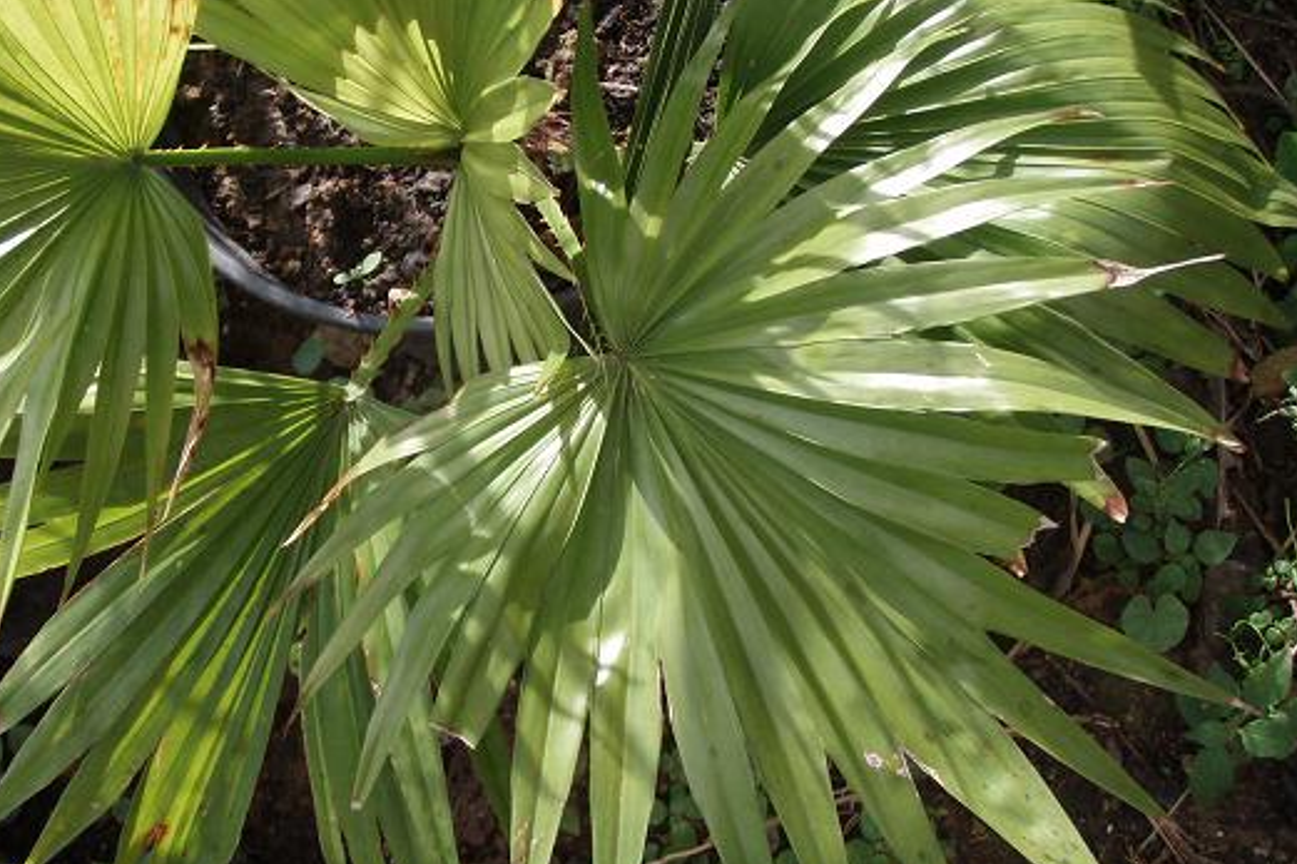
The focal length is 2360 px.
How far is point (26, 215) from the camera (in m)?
0.999
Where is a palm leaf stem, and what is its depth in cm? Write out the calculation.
Pixel: (297, 158)
Opposite edges: (135, 158), (456, 158)
Span in pixels = 456 - 135 = 321 px
Physical span: about 14.0 cm
Distance from the camera = focal length * physical span / span in pixels = 2360 * 14.0 / 321 = 102.9 cm
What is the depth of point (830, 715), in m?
0.943
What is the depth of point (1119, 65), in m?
1.070
